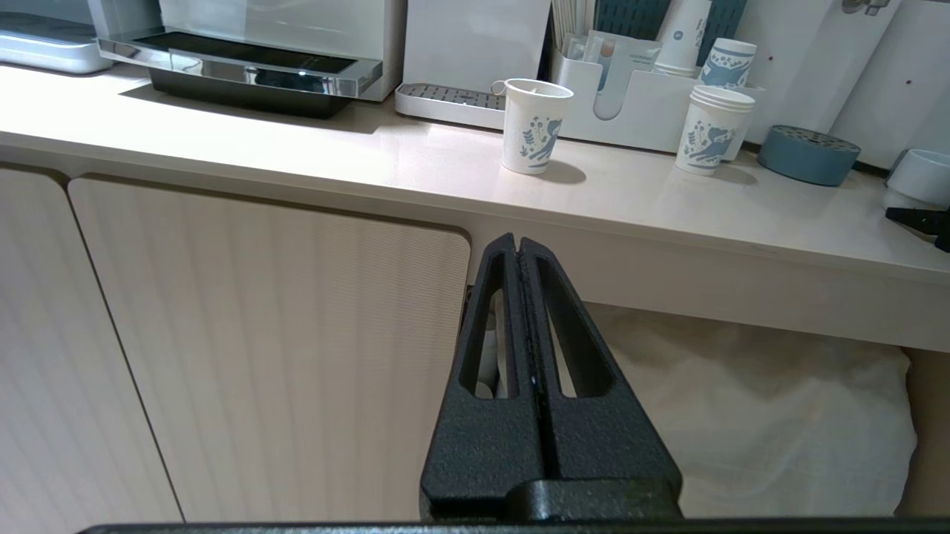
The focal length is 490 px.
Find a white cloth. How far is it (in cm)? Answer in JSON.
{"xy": [776, 406], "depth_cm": 76.3}
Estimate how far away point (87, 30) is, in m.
0.685
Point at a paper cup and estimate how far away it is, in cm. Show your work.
Location: (730, 58)
Opposite edges: (720, 86), (734, 41)
Size in the image = sqrt((734 - 720)**2 + (86 - 41)**2) = 47 px
Real size ~ 5.9 cm
Depth = focal length * real size / size in the image = 490 * 5.9 / 47 = 61.5 cm
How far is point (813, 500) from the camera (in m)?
0.778
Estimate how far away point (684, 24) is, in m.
0.677
